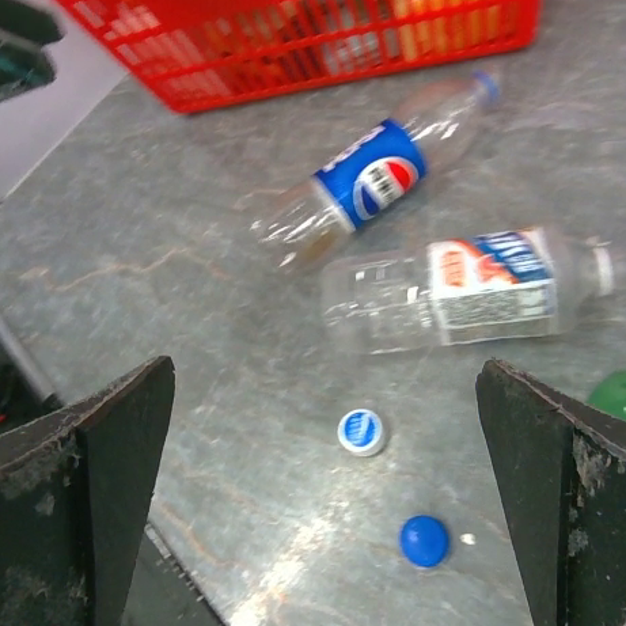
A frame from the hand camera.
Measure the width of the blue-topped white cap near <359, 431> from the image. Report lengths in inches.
about 1.2 inches
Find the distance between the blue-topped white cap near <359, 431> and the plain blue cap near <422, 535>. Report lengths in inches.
about 3.1 inches
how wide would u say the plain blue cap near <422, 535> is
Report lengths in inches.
about 1.2 inches
